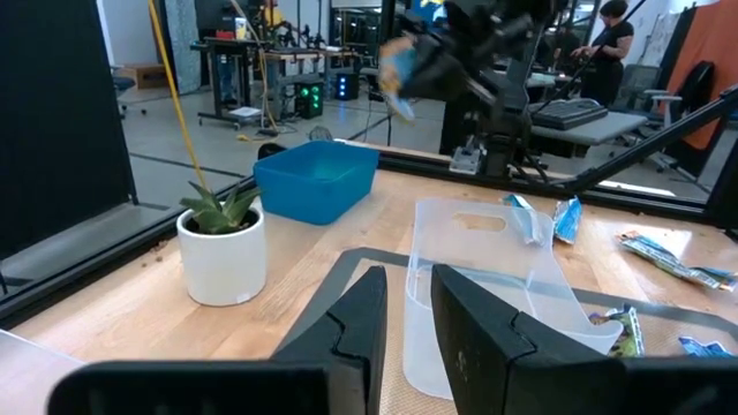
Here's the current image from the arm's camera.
Is the blue bin seen at (306, 188) rightward of where the gripper currently is?
A: No
B: Yes
A
Along the gripper's pointing direction, how far is the fingertip plane from the blue bin seen at (306, 188)?
A: 71.5 cm
B: 38.6 cm
C: 20.9 cm
B
